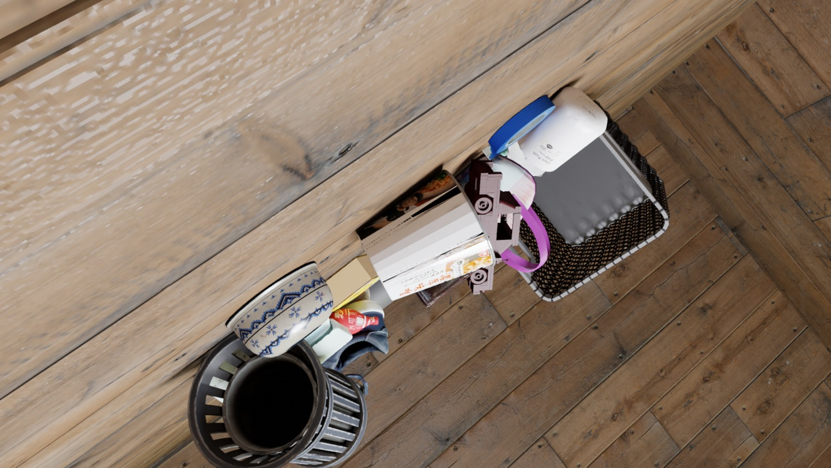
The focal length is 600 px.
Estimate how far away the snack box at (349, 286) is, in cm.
93.4
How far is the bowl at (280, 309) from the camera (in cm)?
64.3
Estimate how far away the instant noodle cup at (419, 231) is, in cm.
67.8
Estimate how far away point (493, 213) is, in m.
0.809
